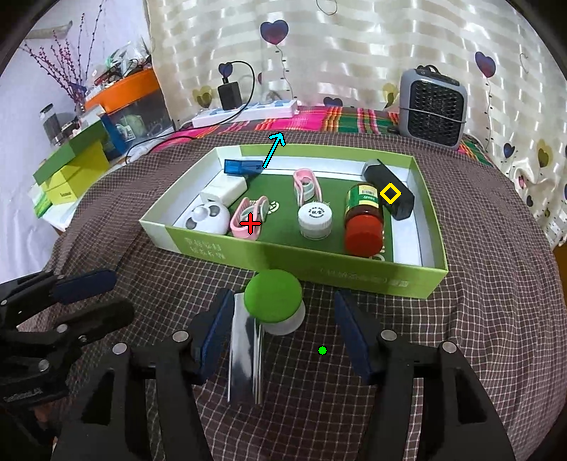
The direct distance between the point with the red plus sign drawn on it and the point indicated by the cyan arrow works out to 8.9 inches.
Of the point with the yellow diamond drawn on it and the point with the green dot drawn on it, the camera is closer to the point with the green dot drawn on it.
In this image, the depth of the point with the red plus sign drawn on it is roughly 6.6 inches.
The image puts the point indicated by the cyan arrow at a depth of 13.0 inches.
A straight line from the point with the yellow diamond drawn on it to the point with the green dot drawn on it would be 5.3 inches long.
